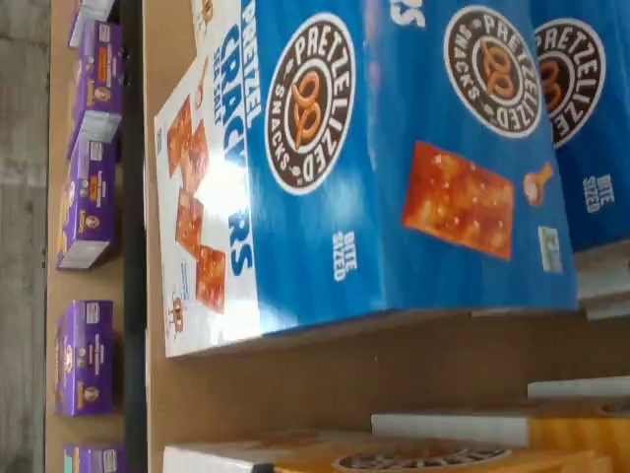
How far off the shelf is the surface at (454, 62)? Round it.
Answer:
22 cm
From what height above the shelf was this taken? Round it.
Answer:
33 cm
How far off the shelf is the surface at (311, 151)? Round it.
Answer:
18 cm
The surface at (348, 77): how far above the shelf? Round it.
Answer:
20 cm
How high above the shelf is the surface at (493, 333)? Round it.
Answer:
0 cm
